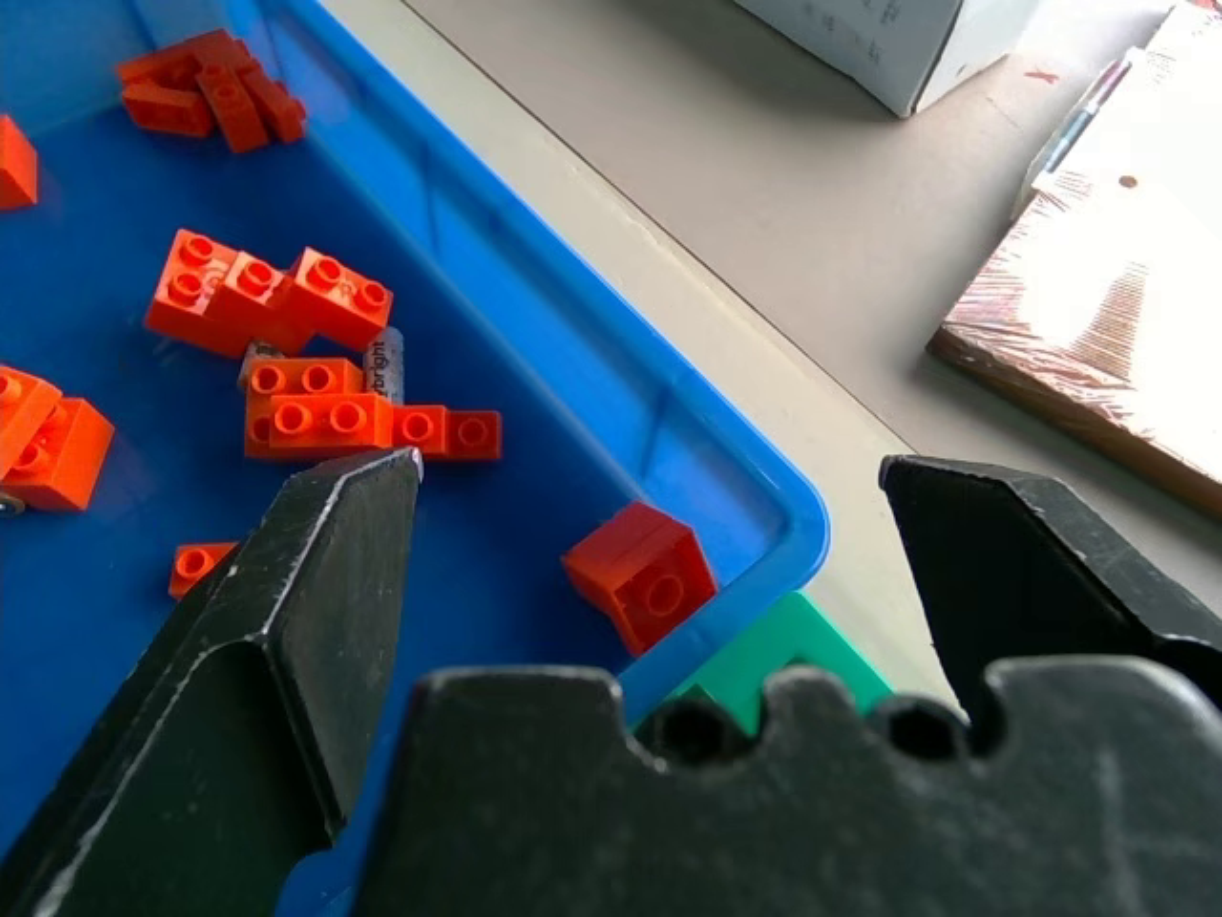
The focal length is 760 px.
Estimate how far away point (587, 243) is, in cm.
28.0
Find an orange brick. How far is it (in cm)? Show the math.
Location: (58, 469)
Edges: (33, 507), (101, 417)
Span in the image = sqrt((101 - 33)**2 + (507 - 417)**2) = 113 px
True span ~ 3.0 cm
Depth = focal length * true span / span in the image = 760 * 3.0 / 113 = 20.2 cm
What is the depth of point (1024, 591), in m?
0.071
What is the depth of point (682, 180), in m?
0.304
